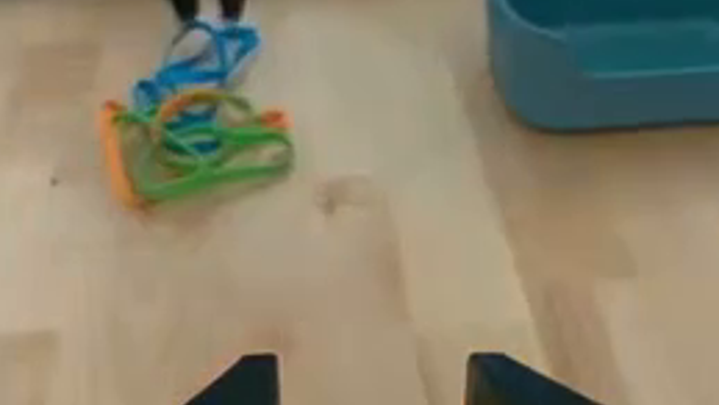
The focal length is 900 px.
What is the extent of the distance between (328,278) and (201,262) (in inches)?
2.18

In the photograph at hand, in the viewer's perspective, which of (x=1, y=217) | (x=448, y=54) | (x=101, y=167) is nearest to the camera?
(x=1, y=217)

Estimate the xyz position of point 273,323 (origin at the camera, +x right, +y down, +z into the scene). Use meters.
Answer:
(-0.035, 0.048, 0.353)

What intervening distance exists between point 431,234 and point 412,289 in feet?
0.110

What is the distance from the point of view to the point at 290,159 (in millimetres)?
422

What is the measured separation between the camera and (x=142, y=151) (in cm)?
41.4

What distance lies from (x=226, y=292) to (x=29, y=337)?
8.0 centimetres

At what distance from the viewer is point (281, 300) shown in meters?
0.362

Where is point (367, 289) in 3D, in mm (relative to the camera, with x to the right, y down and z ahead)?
(3, 36, 366)

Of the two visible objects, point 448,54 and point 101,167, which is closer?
point 101,167

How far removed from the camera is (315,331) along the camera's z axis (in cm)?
35.0

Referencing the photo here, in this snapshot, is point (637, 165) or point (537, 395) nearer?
point (537, 395)

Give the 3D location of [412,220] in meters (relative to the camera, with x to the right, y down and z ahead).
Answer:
(0.022, 0.008, 0.396)

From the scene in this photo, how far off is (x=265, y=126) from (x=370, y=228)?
8.3 centimetres

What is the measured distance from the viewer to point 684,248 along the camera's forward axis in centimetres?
38.5

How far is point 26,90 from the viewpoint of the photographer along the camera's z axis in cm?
47.1

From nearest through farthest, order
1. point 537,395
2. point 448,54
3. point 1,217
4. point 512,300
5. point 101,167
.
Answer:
1. point 537,395
2. point 512,300
3. point 1,217
4. point 101,167
5. point 448,54

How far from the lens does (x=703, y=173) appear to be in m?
0.420

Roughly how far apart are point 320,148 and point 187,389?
15.0 centimetres

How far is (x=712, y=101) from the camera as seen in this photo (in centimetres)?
43.1

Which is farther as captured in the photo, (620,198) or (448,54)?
(448,54)

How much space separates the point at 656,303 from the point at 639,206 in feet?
0.186

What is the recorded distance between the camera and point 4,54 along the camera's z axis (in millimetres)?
496
